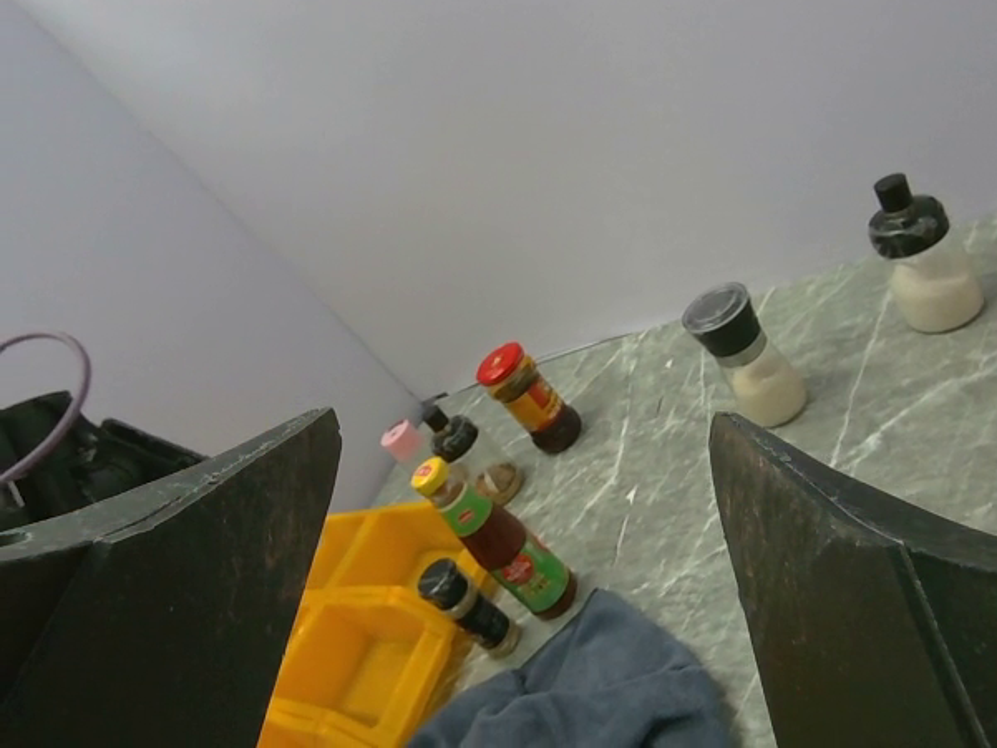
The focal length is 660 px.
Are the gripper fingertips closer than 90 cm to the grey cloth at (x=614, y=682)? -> Yes
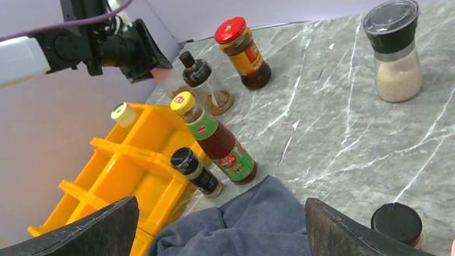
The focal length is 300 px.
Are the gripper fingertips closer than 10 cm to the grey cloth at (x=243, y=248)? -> No
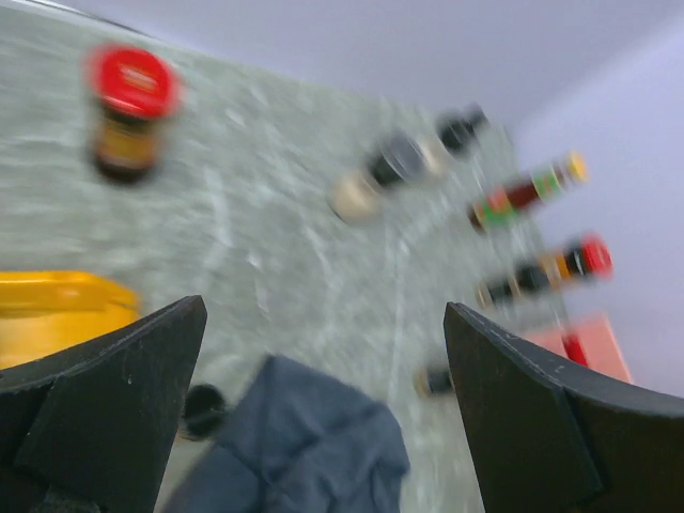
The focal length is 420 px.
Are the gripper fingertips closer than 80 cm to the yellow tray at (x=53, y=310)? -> Yes
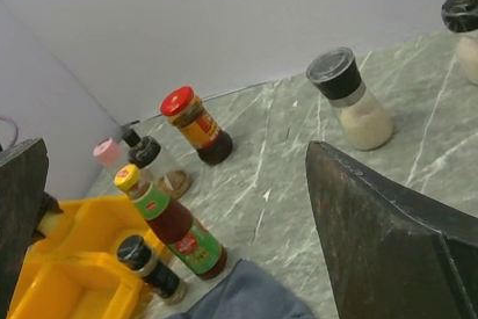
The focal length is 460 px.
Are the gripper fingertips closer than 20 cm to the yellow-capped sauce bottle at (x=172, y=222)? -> No
